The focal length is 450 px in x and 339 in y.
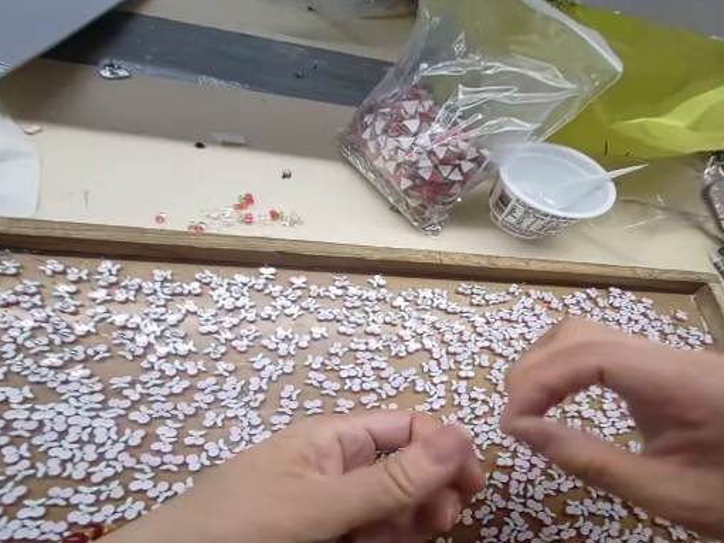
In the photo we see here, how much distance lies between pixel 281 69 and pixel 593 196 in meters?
0.281

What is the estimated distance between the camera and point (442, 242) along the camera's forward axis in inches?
12.43

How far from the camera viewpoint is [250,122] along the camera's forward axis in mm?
364

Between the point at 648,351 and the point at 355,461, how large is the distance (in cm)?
10.9

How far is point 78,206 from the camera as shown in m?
0.290

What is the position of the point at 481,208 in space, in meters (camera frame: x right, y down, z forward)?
(0.095, -0.062, 0.354)

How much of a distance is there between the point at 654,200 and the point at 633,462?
14.27 inches

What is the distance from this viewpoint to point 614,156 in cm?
37.9

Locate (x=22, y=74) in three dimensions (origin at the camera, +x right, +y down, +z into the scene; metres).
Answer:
(-0.220, -0.167, 0.356)

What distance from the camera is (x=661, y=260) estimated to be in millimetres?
350

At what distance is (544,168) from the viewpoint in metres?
0.333

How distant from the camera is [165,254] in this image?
265mm

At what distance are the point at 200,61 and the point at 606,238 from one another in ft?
1.200

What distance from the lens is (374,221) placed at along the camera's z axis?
0.321 metres

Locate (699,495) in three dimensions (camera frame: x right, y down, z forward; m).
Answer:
(0.097, 0.085, 0.108)

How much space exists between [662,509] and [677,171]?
43.1 cm

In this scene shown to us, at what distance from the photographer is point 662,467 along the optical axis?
115 millimetres
